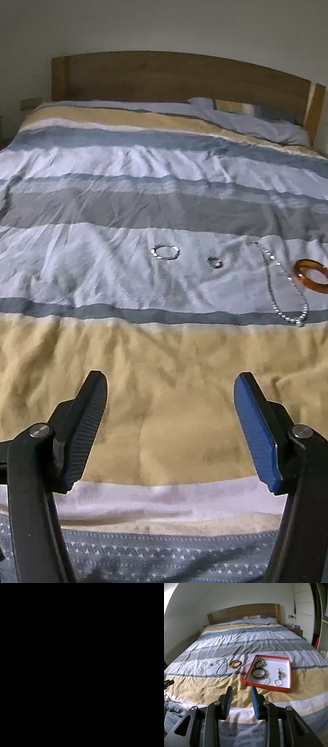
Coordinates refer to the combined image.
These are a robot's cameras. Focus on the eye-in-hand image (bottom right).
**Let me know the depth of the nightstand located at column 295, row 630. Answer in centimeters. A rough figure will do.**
Approximately 140 cm.

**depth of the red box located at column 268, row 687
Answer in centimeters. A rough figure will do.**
Approximately 30 cm.

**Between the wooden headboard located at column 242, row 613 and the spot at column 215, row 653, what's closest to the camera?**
The spot at column 215, row 653.

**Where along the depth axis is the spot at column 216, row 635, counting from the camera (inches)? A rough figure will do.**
Approximately 44 in.

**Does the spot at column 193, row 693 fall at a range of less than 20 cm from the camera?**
No.

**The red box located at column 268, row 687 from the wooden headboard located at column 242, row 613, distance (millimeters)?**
Approximately 1840 mm.

